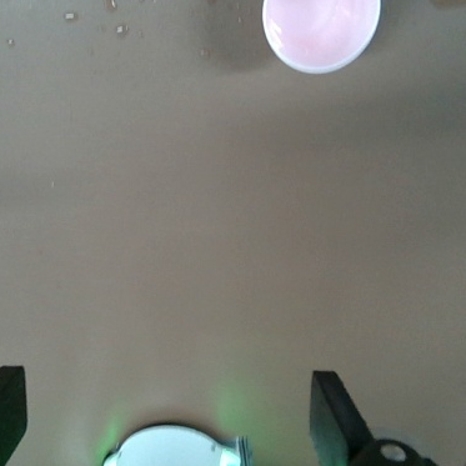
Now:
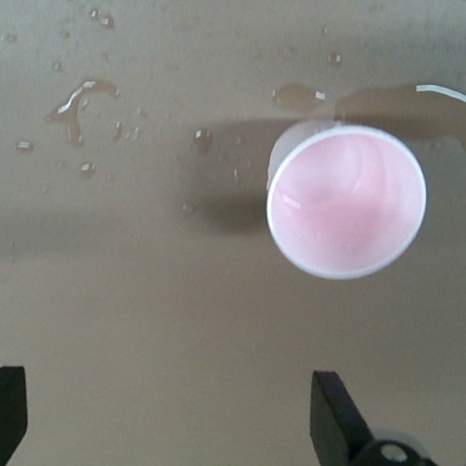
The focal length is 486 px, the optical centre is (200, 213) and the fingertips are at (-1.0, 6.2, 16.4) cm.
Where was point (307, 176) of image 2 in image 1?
[290, 2]
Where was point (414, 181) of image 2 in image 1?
out of view
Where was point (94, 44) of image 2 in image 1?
out of view
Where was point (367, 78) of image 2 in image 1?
out of view
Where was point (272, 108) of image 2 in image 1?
out of view
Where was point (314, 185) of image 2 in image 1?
[297, 11]
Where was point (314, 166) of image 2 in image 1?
out of view
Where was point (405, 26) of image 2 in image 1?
out of view
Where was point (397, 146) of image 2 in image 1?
out of view
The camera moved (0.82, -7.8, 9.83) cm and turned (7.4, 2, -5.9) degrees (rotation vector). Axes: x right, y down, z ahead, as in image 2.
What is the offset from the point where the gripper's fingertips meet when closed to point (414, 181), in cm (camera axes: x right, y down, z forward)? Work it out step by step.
Same point in image 1: out of view, so can't triangulate
Estimated depth ≈ 23.7 cm
Right of the camera = (x − centre x) × depth ÷ focal length = (414 − 200) × 23.7 ÷ 486 = 10.4 cm
Down from the camera = (y − centre y) × depth ÷ focal length = (181 − 213) × 23.7 ÷ 486 = -1.6 cm
From the fingertips = (right, down, depth) − fingertips = (10.4, -1.6, 23.7) − (-1.0, 6.2, 16.4) = (11.4, -7.8, 7.3) cm
Between the fingers? no
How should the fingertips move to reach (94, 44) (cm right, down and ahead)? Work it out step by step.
Same point in image 1: out of view, so can't triangulate
Estimated depth ≈ 29.1 cm
Right of the camera = (x − centre x) × depth ÷ focal length = (94 − 200) × 29.1 ÷ 486 = -6.3 cm
Down from the camera = (y − centre y) × depth ÷ focal length = (44 − 213) × 29.1 ÷ 486 = -10.1 cm
From the fingertips = (right, down, depth) − fingertips = (-6.3, -10.1, 29.1) − (-1.0, 6.2, 16.4) = (-5.3, -16.3, 12.7) cm
Between the fingers? no
